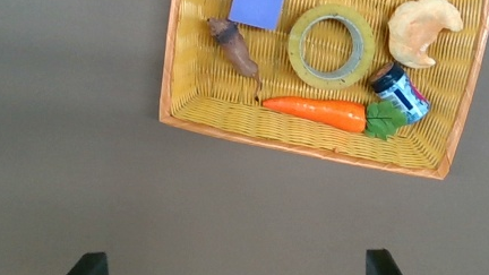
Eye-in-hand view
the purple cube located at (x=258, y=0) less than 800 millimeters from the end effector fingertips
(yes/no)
yes
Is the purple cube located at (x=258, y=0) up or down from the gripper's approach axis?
up
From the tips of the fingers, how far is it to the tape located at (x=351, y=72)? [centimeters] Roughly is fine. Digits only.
44
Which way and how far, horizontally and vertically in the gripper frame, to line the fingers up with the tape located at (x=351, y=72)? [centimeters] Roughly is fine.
right 12 / up 4
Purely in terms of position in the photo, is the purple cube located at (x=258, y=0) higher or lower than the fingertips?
higher
